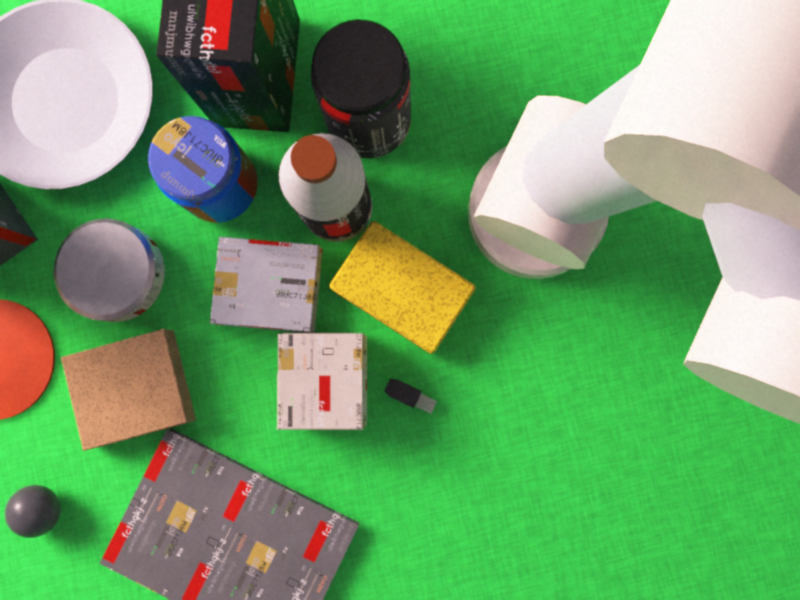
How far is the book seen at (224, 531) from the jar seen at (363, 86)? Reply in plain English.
approx 377mm
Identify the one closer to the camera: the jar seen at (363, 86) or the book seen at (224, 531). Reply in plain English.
The closer one is the jar.
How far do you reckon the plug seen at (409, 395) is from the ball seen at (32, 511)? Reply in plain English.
Estimated: 317mm.
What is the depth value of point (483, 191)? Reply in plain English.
It's about 698mm away.
